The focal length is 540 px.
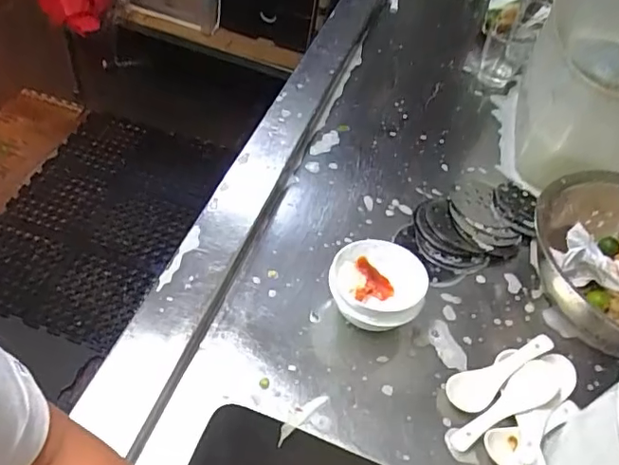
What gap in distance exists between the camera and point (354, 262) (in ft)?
2.199

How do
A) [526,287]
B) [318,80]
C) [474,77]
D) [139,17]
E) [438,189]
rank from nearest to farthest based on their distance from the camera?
1. [526,287]
2. [438,189]
3. [318,80]
4. [474,77]
5. [139,17]

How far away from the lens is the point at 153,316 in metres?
0.603

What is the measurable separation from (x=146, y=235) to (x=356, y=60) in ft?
3.426

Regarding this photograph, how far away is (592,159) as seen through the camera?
785 mm

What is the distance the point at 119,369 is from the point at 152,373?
3.6cm

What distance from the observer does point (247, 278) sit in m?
0.683

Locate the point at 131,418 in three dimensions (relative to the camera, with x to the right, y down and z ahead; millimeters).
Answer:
(-199, 208, 594)

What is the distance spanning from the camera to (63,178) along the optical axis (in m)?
2.012

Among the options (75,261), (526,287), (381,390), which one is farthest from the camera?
(75,261)

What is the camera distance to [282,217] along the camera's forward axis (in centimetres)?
77.4

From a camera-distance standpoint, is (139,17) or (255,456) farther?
(139,17)

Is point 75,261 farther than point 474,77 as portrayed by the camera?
Yes

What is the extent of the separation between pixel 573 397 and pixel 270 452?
39.8 centimetres

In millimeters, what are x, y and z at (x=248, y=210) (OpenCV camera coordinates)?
(-98, -36, 867)

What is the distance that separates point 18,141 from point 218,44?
40.02 inches

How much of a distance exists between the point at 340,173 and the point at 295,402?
0.382 meters

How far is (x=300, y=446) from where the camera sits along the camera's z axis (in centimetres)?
77.1

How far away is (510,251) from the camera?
76.5cm

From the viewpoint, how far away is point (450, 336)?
67.0cm

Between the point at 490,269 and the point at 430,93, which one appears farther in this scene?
the point at 430,93

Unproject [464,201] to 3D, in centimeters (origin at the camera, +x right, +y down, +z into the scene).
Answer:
(22.0, -4.4, 79.8)

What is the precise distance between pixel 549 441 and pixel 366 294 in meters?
0.245
